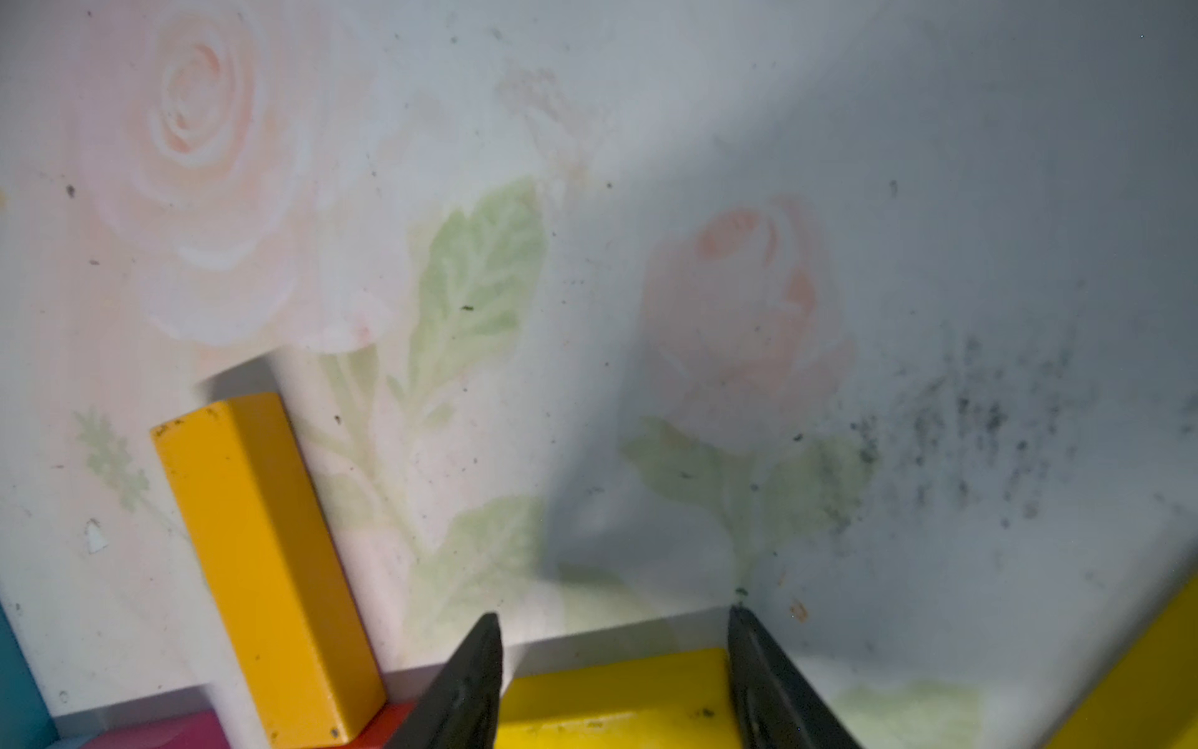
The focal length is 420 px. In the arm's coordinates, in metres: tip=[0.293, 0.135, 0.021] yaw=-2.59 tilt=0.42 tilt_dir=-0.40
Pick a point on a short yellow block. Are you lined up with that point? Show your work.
Short yellow block: at (616, 691)
Going straight down, the gripper lands at: (628, 599)
Gap right in the picture ≈ -0.001 m
Gap up in the picture ≈ -0.017 m
Picture right, in the arm's axes = (cos(yaw), sin(yaw)) = (cos(-2.59), sin(-2.59)) = (-0.852, -0.524)
Picture up, in the arm's axes = (-sin(yaw), cos(yaw)) = (0.524, -0.852)
Move = gap right · picture right + gap up · picture up = -0.001 · (-0.852, -0.524) + (-0.017) · (0.524, -0.852) = (-0.008, 0.015) m
Goal = tip + move = (0.293, 0.135) + (-0.008, 0.015) = (0.285, 0.150) m
Length of the move = √((-0.008)² + 0.015²) = 0.017 m
Lined up (within 0.02 m)? 0.017 < 0.02, so yes
